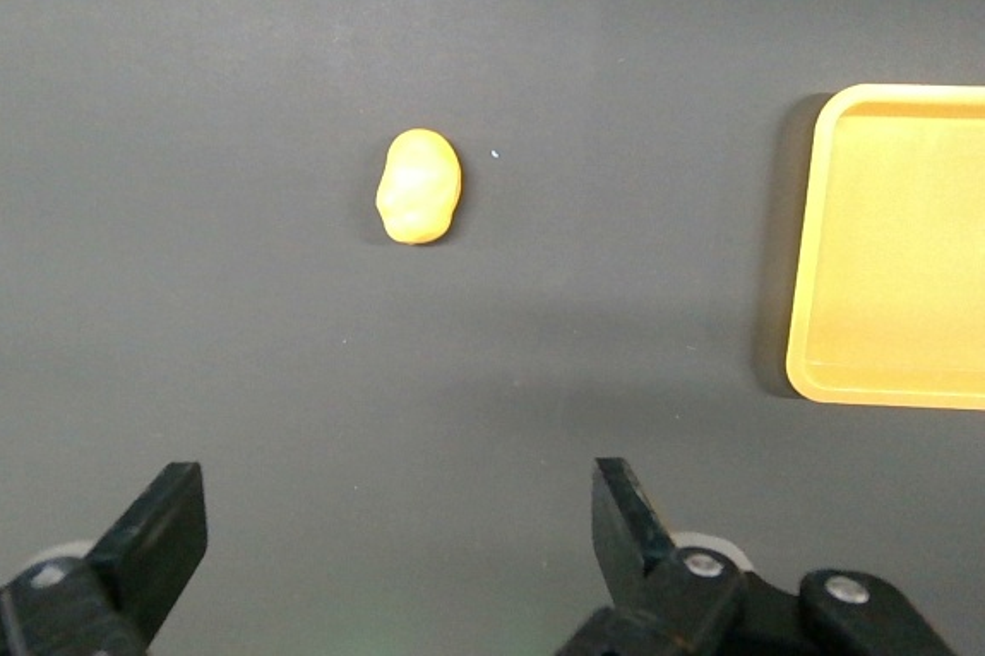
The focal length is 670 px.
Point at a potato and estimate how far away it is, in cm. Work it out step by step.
Location: (417, 187)
Edge pixels: (405, 244), (435, 132)
Span in the image = sqrt((435 - 405)**2 + (244 - 132)**2) = 116 px
Actual span ~ 9.5 cm
Distance from the camera = focal length * actual span / span in the image = 670 * 9.5 / 116 = 54.9 cm
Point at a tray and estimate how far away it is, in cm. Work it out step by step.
Location: (898, 247)
Edge pixels: (884, 86), (884, 403)
Span in the image = 403 - 86 = 317 px
Actual span ~ 26.3 cm
Distance from the camera = focal length * actual span / span in the image = 670 * 26.3 / 317 = 55.6 cm
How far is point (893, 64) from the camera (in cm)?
53.4
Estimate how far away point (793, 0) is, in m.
0.530
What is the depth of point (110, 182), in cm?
59.2
